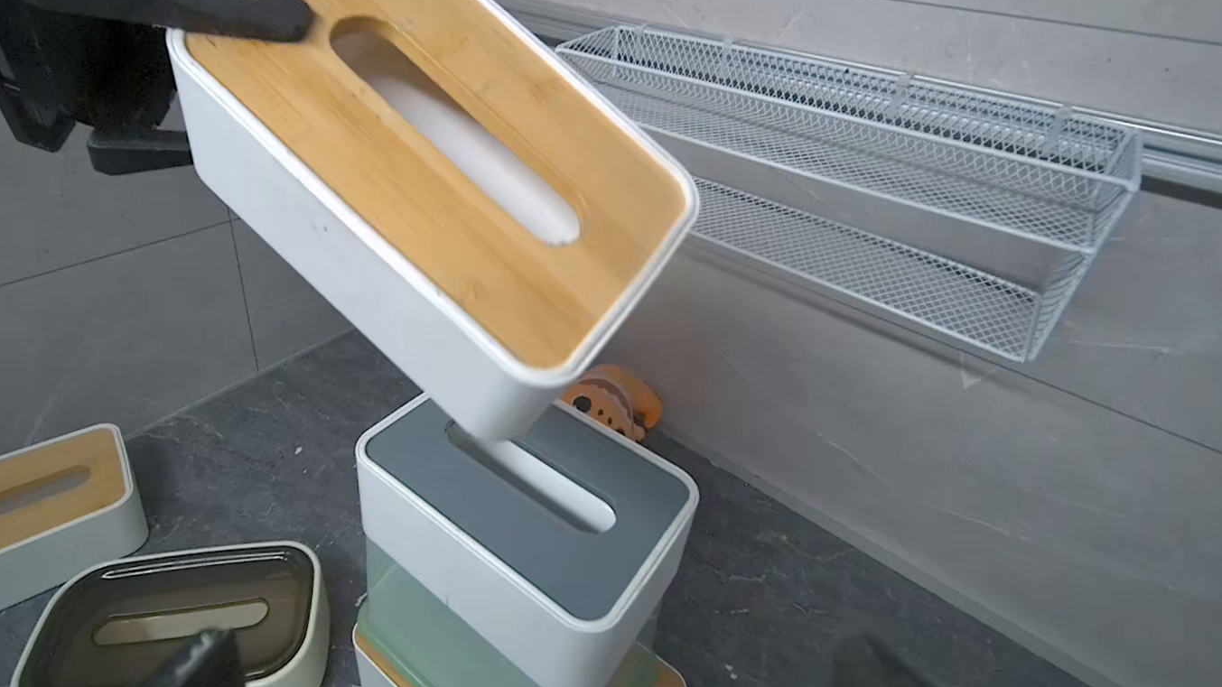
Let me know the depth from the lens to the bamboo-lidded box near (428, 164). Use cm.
around 20.5cm
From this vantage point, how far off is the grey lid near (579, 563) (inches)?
around 12.1in
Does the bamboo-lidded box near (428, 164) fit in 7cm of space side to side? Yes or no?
no
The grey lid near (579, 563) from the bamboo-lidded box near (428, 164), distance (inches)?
around 8.0in
